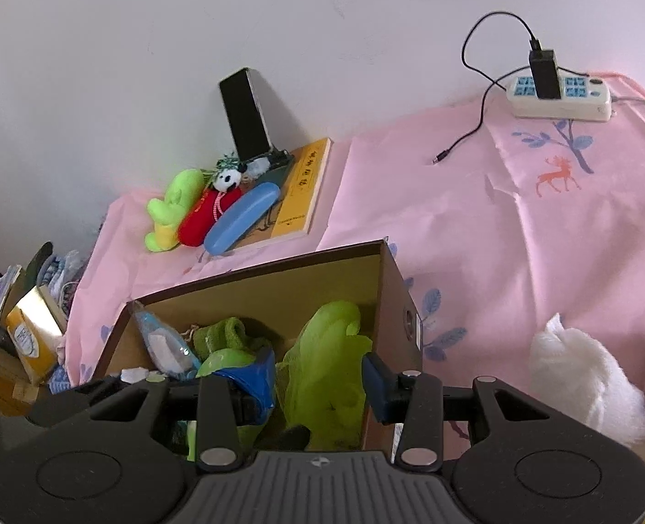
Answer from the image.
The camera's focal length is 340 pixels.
Not the pixel distance, the real one: how far is the plain white wall near 93,90 from the pink cloth near 483,232?
[A] 207 millimeters
[B] 407 millimeters
[C] 802 millimeters
[C]
Let me know whether the plain white wall near 93,90 is farther from the camera than 300 millimeters.
[A] No
[B] Yes
[B]
What is the depth value of the surface at 308,106?
[A] 389 millimeters
[B] 1253 millimeters
[C] 849 millimeters
[D] 575 millimeters
[D]
Distance of the pink cloth near 483,232 from the lens?
[A] 734 millimeters
[B] 327 millimeters
[C] 490 millimeters
[D] 218 millimeters
[B]
Of the surface at 516,156 and the surface at 79,216, which is a longer way from the camera?
[A] the surface at 79,216
[B] the surface at 516,156
[A]
Compute the depth of the surface at 434,346 in camera coordinates.
[A] 137 millimeters
[B] 278 millimeters
[C] 565 millimeters
[B]
what is distance of the surface at 230,94 to the camera
[A] 328 millimeters
[B] 904 millimeters
[C] 544 millimeters
[C]
